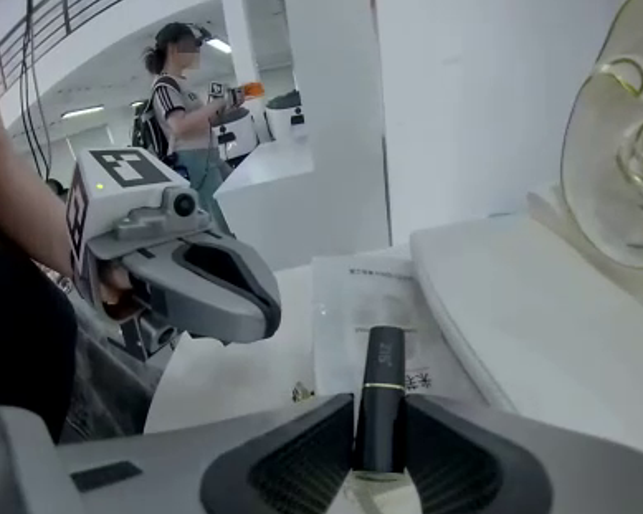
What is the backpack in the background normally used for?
Carrying belongings
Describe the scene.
A gripper holds a small black tube with a gold band above a white table, where a clear plastic packet lies. Another grey gripper with black-and-white markers is on the left. In the background, a person wearing a cap and backpack stands by a white counter, holding a device with an orange part.
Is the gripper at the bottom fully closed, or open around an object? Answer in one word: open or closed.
Open
If I'm looking through this camera, how far away is the spot at column 157, row 273, in millimetres? No need to be exact.
147 mm.
At what distance from the camera does the black lipstick tube at column 381, row 377 appear, in millimetres? No need to be exact.
109 mm.
